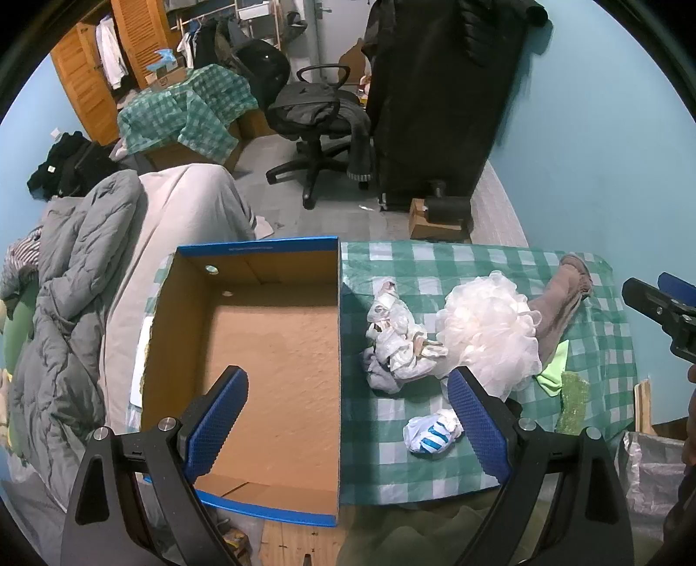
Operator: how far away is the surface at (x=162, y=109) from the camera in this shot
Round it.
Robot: 38 inches
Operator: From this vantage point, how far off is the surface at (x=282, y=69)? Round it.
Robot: 40 inches
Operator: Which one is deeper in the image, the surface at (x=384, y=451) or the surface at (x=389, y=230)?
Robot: the surface at (x=389, y=230)
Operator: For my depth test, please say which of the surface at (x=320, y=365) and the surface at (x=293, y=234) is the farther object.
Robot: the surface at (x=293, y=234)
